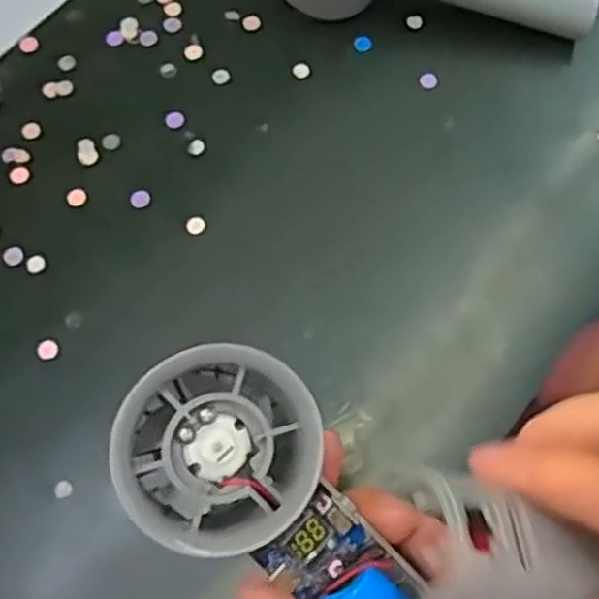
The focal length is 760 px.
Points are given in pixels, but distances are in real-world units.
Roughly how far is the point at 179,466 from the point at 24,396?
0.15 meters

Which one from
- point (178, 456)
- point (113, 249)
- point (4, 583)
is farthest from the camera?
point (113, 249)

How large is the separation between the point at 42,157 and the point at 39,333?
0.09 metres

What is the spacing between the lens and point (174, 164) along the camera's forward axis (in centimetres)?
36.6

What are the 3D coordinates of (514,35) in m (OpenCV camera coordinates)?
(0.110, -0.135, 0.376)

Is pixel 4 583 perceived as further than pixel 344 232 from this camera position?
No

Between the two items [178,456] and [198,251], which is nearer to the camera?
[178,456]

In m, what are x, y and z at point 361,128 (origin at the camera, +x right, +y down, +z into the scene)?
(0.031, -0.084, 0.368)

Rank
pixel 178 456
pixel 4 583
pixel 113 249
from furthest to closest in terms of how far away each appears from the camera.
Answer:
pixel 113 249 > pixel 4 583 > pixel 178 456

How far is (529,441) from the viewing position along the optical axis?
0.20 meters

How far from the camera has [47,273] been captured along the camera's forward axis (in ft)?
1.16

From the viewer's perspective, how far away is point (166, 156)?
14.46 inches

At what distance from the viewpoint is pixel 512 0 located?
0.36 metres

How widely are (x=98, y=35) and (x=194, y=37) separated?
4.8 centimetres

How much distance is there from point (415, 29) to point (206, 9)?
10.7 centimetres

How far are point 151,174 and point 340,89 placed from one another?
0.329 ft

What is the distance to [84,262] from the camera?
0.35 meters

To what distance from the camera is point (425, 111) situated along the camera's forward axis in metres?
0.37

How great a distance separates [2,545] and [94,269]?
12.0 centimetres

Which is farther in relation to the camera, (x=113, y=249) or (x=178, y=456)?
(x=113, y=249)

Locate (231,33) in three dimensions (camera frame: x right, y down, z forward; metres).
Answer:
(-0.033, -0.134, 0.387)

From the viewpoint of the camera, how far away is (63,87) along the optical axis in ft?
1.26

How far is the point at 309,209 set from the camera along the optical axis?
0.36m
